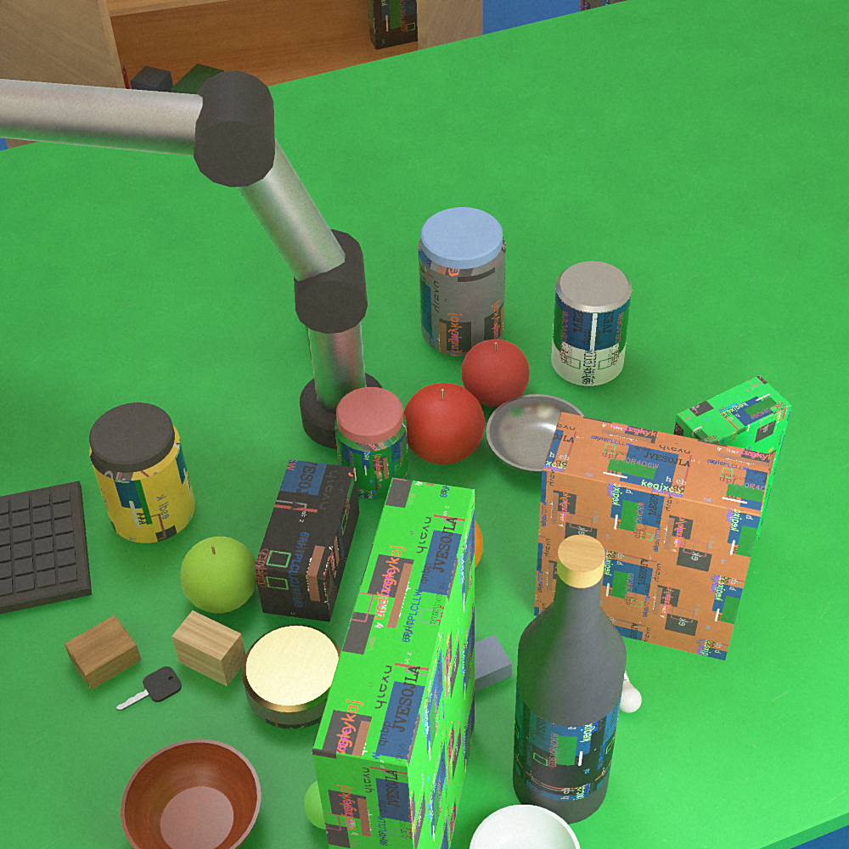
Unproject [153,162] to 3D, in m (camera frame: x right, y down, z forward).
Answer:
(-0.330, -0.318, 1.663)

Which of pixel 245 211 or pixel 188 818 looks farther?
pixel 245 211

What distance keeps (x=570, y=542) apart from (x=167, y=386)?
0.647 meters

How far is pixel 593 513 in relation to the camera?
107.6 centimetres

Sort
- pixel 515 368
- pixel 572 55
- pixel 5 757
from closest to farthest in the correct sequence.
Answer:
1. pixel 5 757
2. pixel 515 368
3. pixel 572 55

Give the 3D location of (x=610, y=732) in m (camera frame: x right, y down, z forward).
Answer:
(0.135, 0.224, 0.994)

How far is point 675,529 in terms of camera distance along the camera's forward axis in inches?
41.75

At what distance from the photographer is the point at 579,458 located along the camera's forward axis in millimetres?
1062

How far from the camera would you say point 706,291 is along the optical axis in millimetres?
1480

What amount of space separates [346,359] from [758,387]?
0.377 meters

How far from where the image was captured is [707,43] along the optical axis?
1.805 metres

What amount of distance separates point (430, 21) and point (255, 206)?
1064 mm

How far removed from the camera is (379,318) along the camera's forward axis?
1465 millimetres

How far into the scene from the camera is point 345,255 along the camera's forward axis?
1213 mm

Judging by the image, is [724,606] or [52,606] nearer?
[724,606]

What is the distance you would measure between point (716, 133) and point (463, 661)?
0.934 metres

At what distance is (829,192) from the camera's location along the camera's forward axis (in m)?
1.589

